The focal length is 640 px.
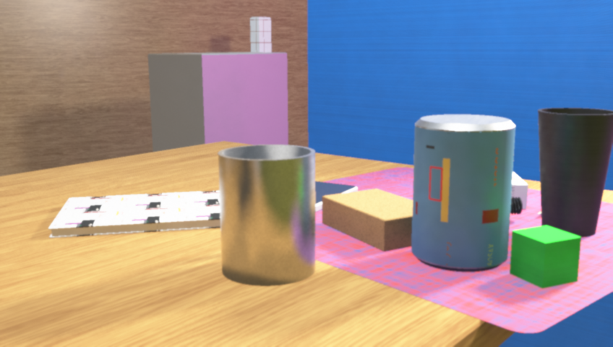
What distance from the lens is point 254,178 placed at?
1.431 feet

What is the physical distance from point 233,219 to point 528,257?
21.0cm

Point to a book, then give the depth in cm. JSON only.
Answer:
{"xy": [137, 214], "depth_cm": 61.0}

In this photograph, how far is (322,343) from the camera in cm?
36.5

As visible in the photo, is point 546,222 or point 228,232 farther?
point 546,222

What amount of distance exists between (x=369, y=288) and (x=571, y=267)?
5.64 inches

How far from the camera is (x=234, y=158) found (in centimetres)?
44.0

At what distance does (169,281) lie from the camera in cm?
46.1

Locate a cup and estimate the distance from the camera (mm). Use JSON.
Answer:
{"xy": [573, 166], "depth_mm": 543}

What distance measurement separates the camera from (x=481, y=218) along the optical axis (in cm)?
46.4

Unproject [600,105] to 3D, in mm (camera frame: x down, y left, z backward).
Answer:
(-103, -441, -964)

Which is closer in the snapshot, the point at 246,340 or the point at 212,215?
the point at 246,340

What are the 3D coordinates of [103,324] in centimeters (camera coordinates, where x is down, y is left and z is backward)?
(9.2, 12.4, -39.1)

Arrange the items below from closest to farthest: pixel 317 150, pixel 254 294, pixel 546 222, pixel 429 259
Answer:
pixel 254 294, pixel 429 259, pixel 546 222, pixel 317 150

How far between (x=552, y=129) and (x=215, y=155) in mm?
563

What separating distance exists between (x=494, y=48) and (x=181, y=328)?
828 mm

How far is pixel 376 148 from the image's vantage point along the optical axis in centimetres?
123.5

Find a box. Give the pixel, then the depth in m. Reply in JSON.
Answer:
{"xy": [371, 217], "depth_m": 0.534}

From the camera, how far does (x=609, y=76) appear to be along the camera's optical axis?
950 millimetres

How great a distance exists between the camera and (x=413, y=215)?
1.635 feet

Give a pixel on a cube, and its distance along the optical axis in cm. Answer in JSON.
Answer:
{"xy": [545, 256], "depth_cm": 43.8}
